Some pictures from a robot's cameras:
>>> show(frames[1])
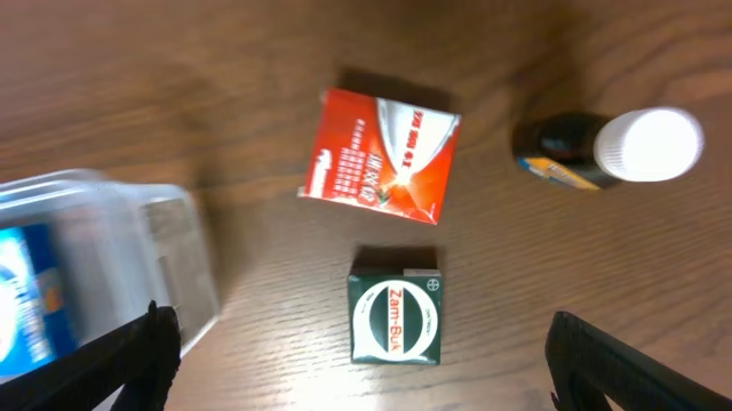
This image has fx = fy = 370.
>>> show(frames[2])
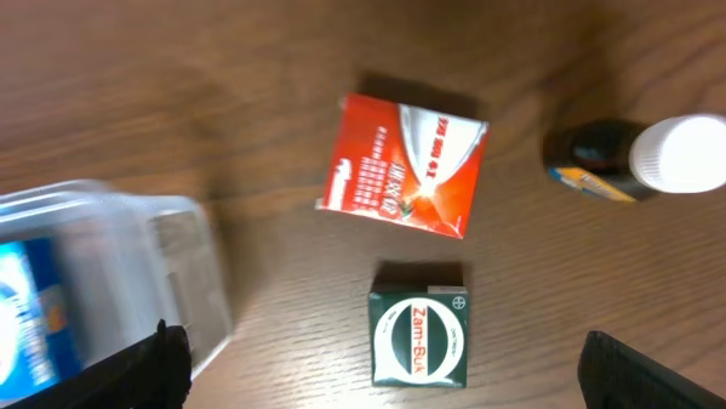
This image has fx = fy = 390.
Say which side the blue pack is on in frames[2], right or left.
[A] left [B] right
[A] left
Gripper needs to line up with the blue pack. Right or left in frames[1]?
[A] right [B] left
[B] left
